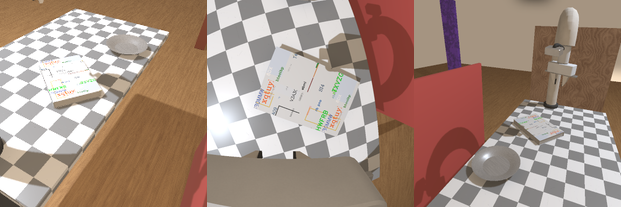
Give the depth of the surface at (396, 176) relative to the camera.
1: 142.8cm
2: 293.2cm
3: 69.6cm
1
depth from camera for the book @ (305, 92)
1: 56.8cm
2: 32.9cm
2
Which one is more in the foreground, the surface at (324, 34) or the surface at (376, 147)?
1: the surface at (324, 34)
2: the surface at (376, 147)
1
